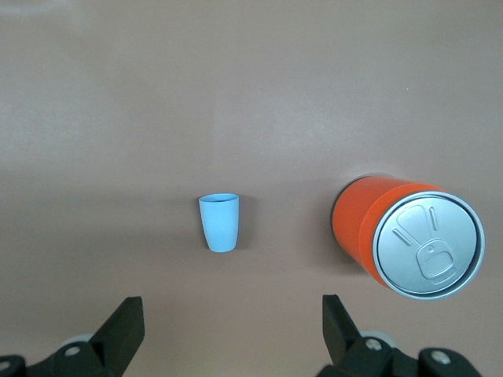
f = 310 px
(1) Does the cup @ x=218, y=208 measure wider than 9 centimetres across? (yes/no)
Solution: no
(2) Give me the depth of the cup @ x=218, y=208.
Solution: 0.585 metres
